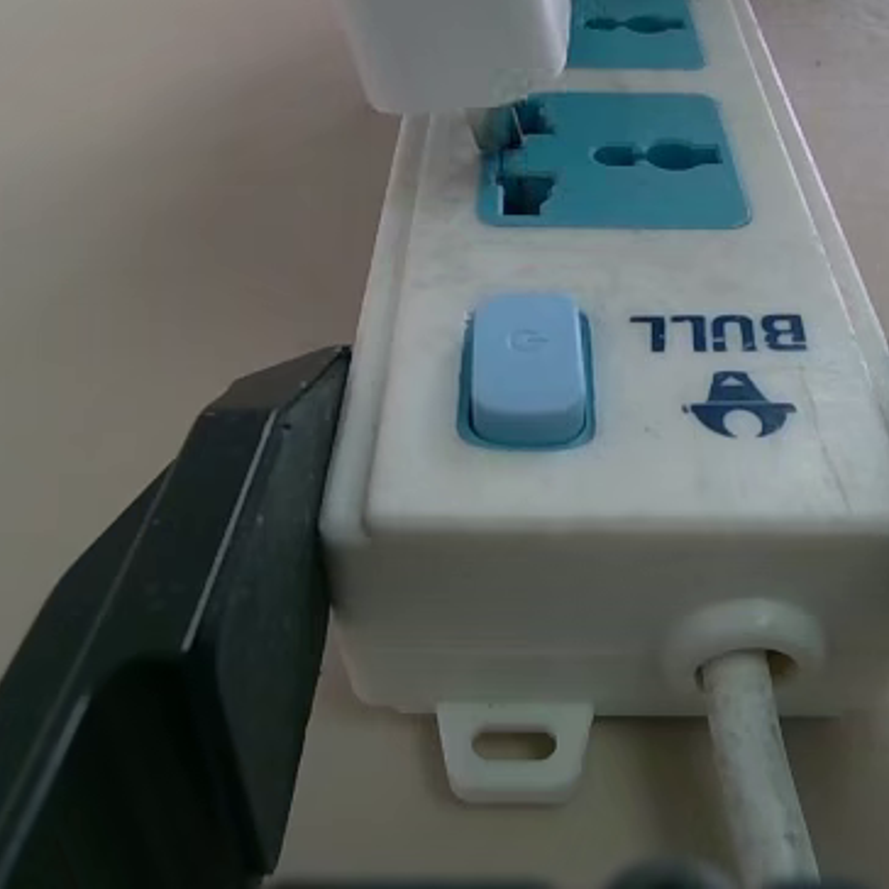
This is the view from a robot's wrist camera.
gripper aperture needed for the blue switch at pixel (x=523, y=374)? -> approximately 1.2 centimeters
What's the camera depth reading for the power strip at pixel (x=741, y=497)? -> approximately 8.6 centimeters
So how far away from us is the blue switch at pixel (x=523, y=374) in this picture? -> approximately 9.3 centimeters
